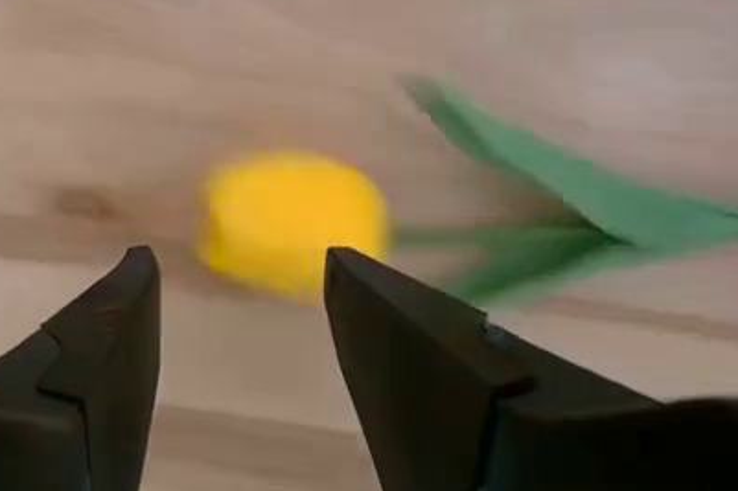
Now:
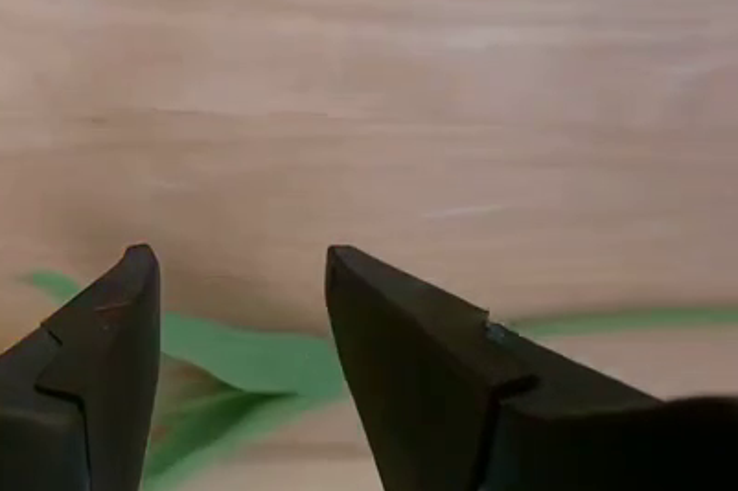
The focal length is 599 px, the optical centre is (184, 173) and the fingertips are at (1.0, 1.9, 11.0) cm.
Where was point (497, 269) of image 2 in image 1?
out of view
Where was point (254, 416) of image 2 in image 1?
[586, 261]
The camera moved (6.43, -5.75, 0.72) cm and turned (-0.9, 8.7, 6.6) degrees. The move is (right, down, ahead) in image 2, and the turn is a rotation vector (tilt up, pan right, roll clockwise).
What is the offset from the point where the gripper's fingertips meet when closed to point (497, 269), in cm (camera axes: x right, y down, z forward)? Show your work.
Match in image 1: out of view, so can't triangulate
Depth by eye ≈ 17.3 cm
Right of the camera = (x − centre x) × depth ÷ focal length = (497 − 184) × 17.3 ÷ 599 = 9.0 cm
Down from the camera = (y − centre y) × depth ÷ focal length = (269 − 173) × 17.3 ÷ 599 = 2.8 cm
From the fingertips = (right, down, depth) − fingertips = (9.0, 2.8, 17.3) − (1.0, 1.9, 11.0) = (8.0, 0.9, 6.3) cm
Between the fingers? no
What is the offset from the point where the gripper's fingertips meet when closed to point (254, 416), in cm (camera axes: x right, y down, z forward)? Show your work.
Match in image 1: (586, 261)
Lens distortion: small
Corrected for the turn = (586, 261) rotated by (0.9, -8.7, -6.6) degrees = (471, 207)
Parallax in x = 471 − 254 = 217 px
Pixels from centre = 471 − 184 = 287 px
Depth = (focal length × move right − pixels from centre × move ahead) ÷ parallax = (599 × 6.43 − 287 × 0.72) ÷ 217 = (3851.57 − 206.64) ÷ 217 = 3644.93 ÷ 217 = 16.8 cm
Right of the camera = (x − centre x) × depth ÷ focal length = (254 − 184) × 16.8 ÷ 599 = 2.0 cm
Down from the camera = (y − centre y) × depth ÷ focal length = (416 − 173) × 16.8 ÷ 599 = 6.8 cm
From the fingertips = (right, down, depth) − fingertips = (2.0, 6.8, 16.8) − (1.0, 1.9, 11.0) = (1.0, 4.9, 5.8) cm
Between the fingers? no
